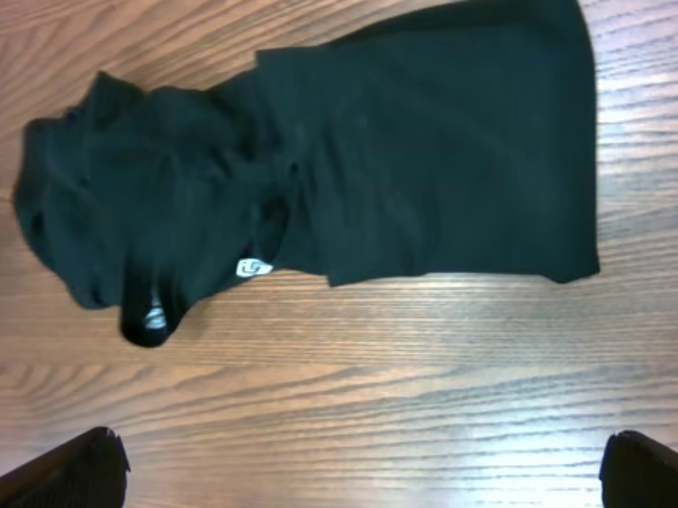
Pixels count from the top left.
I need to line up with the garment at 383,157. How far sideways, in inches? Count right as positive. +0.4
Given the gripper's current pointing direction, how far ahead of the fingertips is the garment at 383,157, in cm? 22.4
